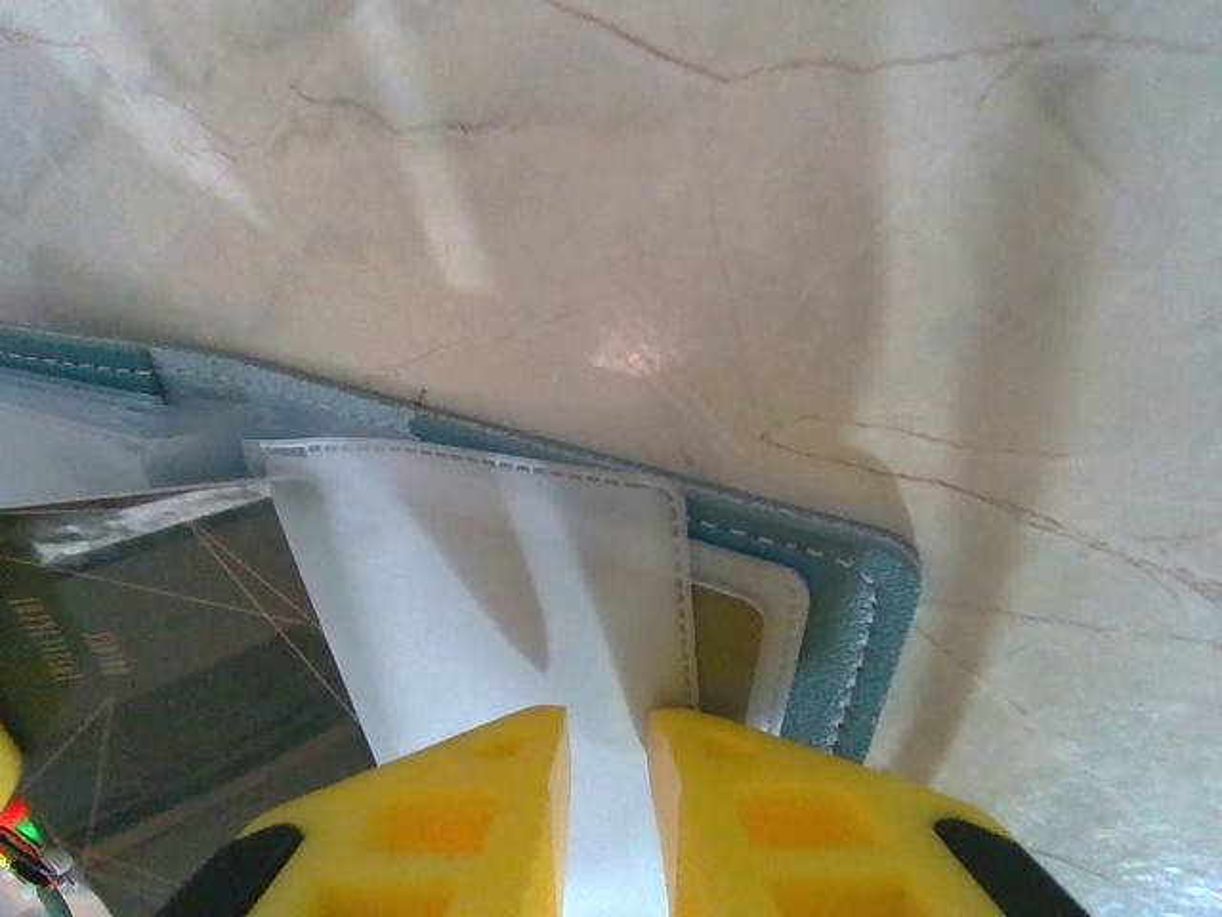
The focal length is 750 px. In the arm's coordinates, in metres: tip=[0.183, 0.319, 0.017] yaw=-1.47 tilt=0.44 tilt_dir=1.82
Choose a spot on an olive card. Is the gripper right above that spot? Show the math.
Olive card: at (726, 652)
Spot straight below the gripper: (621, 731)
Error right in the image ≈ 0.013 m
Error up in the image ≈ 0.018 m
Image right, in the arm's axes = (cos(yaw), sin(yaw)) = (cos(-1.47), sin(-1.47)) = (0.101, -0.995)
Image up, in the arm's axes = (-sin(yaw), cos(yaw)) = (0.995, 0.101)
Move = error right * image right + error up * image up = 0.013 * (0.101, -0.995) + 0.018 * (0.995, 0.101) = (0.019, -0.011) m
Target = tip + move = (0.183, 0.319) + (0.019, -0.011) = (0.202, 0.308) m
Length of the move = sqrt(0.019^2 + (-0.011)^2) = 0.022 m
Lined up (within 0.02 m)? 0.022 >= 0.02, so no
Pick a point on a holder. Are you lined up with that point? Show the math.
Holder: at (850, 633)
Spot straight below the gripper: (621, 731)
Error right in the image ≈ 0.025 m
Error up in the image ≈ 0.024 m
Image right, in the arm's axes = (cos(yaw), sin(yaw)) = (cos(-1.47), sin(-1.47)) = (0.101, -0.995)
Image up, in the arm's axes = (-sin(yaw), cos(yaw)) = (0.995, 0.101)
Move = error right * image right + error up * image up = 0.025 * (0.101, -0.995) + 0.024 * (0.995, 0.101) = (0.026, -0.022) m
Target = tip + move = (0.183, 0.319) + (0.026, -0.022) = (0.209, 0.297) m
Length of the move = sqrt(0.026^2 + (-0.022)^2) = 0.034 m
Lined up (within 0.02 m)? 0.034 >= 0.02, so no
